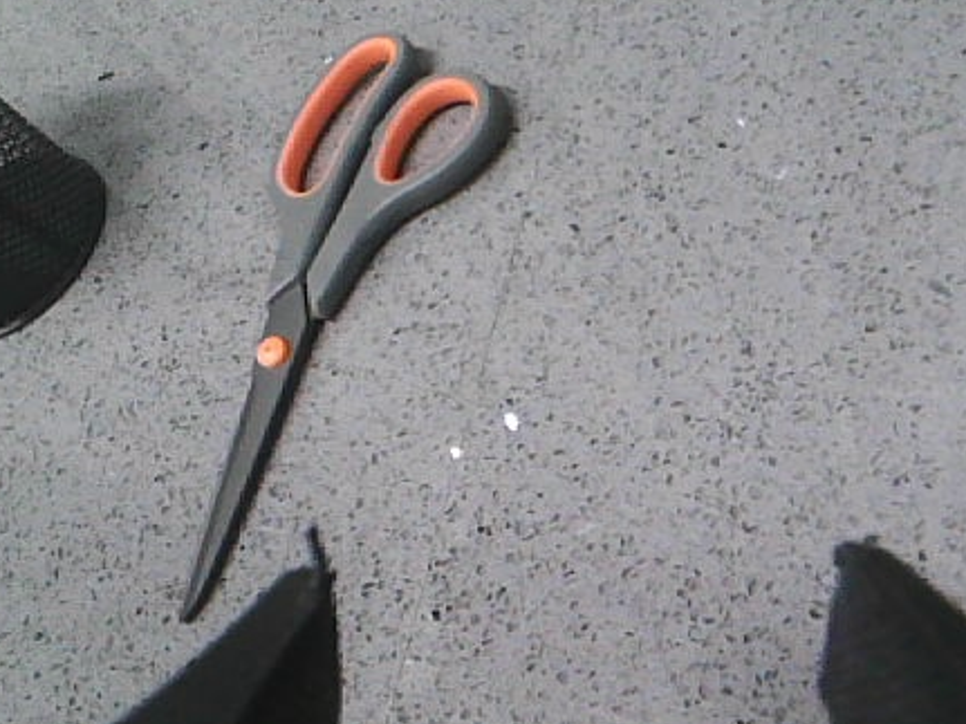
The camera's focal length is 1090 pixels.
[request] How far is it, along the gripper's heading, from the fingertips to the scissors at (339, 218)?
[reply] 9.4 in
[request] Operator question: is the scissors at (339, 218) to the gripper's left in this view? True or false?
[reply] true
